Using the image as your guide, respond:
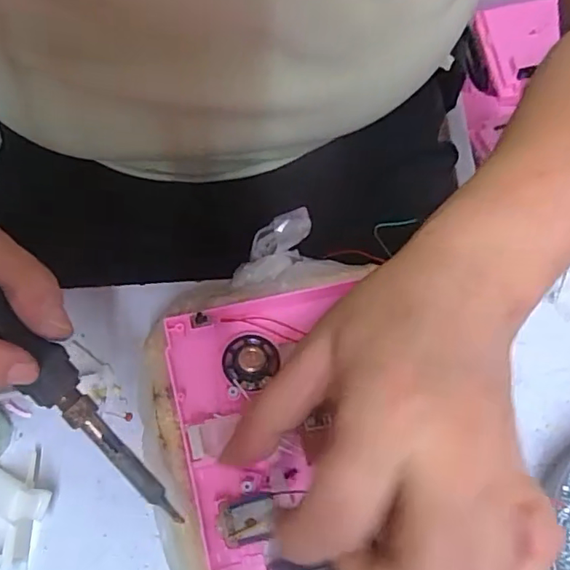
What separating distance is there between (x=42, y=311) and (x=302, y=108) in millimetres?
153

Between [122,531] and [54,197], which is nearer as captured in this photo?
[122,531]

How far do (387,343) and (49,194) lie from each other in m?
0.38

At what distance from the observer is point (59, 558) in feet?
0.81

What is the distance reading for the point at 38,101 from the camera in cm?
25.1

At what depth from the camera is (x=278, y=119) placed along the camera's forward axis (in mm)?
272

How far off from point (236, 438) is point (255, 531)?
45 mm

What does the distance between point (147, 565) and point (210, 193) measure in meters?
0.33

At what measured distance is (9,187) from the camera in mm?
449

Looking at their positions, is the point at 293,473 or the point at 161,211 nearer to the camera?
the point at 293,473

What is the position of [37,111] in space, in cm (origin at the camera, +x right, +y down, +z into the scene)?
(-12.0, -8.3, 25.6)

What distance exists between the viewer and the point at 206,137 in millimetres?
280

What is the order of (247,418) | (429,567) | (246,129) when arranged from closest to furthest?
(429,567), (247,418), (246,129)

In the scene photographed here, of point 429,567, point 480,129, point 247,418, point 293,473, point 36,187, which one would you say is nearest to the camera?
point 429,567

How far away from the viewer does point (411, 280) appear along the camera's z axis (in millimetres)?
203

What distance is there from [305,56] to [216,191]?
0.26m

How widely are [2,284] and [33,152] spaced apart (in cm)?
31.1

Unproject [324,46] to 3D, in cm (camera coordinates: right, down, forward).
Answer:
(1.4, -9.7, 24.1)

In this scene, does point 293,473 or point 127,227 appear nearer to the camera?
point 293,473

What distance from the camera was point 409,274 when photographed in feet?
0.68

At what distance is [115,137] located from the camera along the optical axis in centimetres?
26.9

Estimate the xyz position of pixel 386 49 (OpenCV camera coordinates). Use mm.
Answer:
(41, -98, 251)

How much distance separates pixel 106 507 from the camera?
0.26 meters
